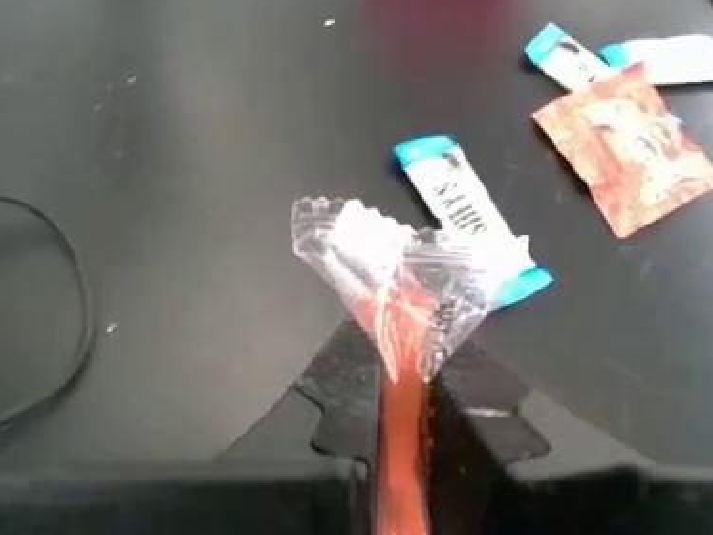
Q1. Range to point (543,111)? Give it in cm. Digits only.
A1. 35

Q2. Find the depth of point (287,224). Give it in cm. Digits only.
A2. 28

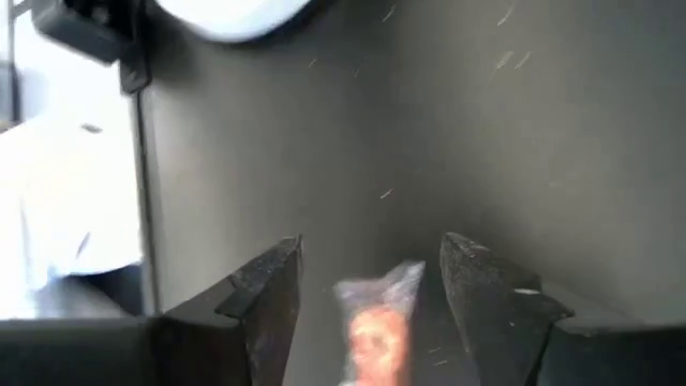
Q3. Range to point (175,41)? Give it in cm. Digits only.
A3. 23

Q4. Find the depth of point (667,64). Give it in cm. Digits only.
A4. 14

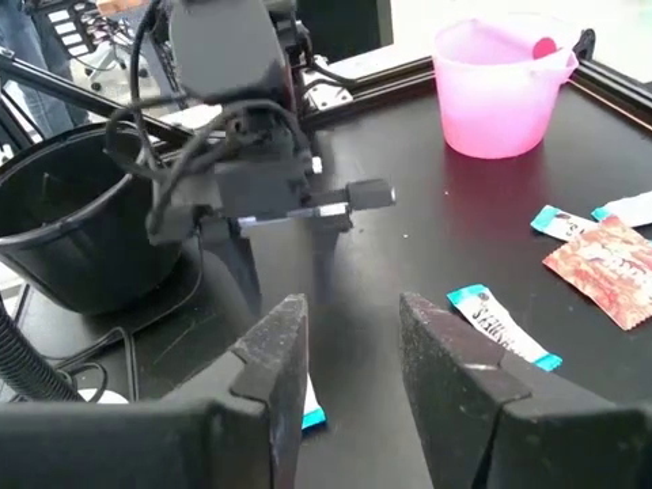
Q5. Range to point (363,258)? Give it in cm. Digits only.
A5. 43

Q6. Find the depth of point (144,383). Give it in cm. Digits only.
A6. 38

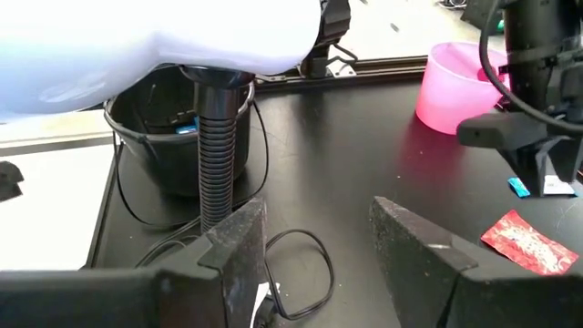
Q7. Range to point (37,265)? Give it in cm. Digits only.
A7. 34

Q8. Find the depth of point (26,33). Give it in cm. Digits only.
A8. 11

